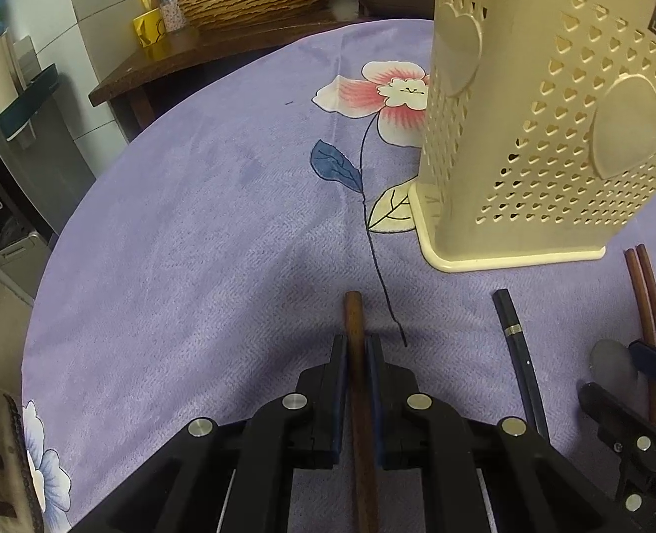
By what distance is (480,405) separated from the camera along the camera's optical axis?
0.356 feet

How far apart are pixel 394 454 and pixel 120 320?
156mm

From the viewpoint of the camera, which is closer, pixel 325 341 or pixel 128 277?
pixel 325 341

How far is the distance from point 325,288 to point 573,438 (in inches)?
5.70

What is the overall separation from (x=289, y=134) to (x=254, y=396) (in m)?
0.173

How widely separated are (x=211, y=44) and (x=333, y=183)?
0.502 metres

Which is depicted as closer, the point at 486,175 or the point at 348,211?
the point at 486,175

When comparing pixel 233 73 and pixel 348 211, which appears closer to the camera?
pixel 348 211

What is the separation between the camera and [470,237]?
0.411ft

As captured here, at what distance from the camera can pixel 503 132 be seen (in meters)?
0.073

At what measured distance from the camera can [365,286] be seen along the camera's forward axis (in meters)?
0.142

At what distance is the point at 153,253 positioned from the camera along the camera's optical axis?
0.534ft

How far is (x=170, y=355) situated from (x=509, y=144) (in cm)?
16.4

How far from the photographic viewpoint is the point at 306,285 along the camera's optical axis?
144mm

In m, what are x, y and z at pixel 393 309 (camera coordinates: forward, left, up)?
(0.135, -0.029, -0.019)

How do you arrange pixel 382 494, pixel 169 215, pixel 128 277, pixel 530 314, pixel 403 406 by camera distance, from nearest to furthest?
pixel 403 406
pixel 382 494
pixel 530 314
pixel 128 277
pixel 169 215

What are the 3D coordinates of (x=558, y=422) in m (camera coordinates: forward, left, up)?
(0.097, -0.104, -0.074)

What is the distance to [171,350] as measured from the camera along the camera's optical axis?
0.132 m

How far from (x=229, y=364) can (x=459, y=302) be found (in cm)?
11.0

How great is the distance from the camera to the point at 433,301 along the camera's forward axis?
13.6cm

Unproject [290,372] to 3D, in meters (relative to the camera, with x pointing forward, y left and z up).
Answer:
(0.124, 0.017, -0.045)

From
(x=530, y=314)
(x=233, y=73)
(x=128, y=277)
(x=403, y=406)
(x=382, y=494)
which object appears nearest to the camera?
(x=403, y=406)

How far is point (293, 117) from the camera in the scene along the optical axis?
219 millimetres
